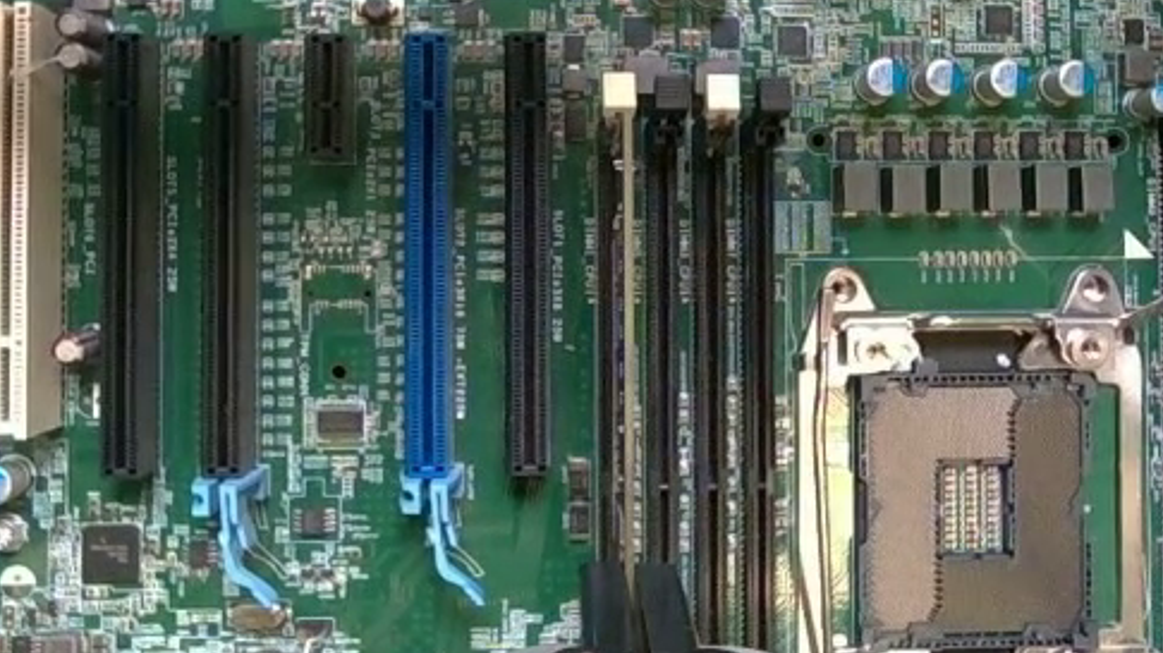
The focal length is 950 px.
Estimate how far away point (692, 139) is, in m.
0.201
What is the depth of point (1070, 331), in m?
0.203
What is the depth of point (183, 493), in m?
0.197
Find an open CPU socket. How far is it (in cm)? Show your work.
Position in the image: (977, 503)
Edge pixels: (795, 487), (1147, 483)
Apparent size = sqrt((1147 - 795)**2 + (487 - 483)**2) = 352 px
Actual size ~ 7.9 cm
Depth = focal length * actual size / apparent size = 950 * 7.9 / 352 = 21.3 cm
